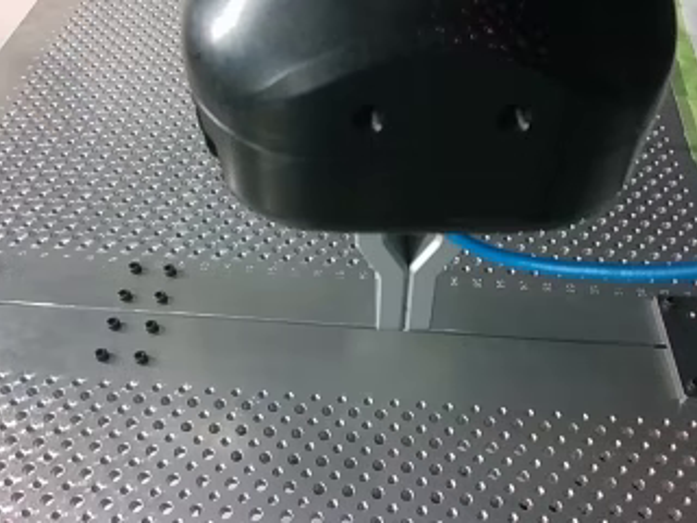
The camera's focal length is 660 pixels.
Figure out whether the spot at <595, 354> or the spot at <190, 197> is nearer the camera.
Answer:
the spot at <595, 354>
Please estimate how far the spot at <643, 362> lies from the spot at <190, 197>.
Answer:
427 mm
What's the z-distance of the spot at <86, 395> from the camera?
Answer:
497 mm
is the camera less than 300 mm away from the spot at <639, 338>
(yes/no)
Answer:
no
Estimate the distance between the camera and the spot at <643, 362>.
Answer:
519 mm
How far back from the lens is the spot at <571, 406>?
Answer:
492 mm
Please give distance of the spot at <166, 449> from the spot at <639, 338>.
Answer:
378 mm
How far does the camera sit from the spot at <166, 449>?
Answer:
464 mm
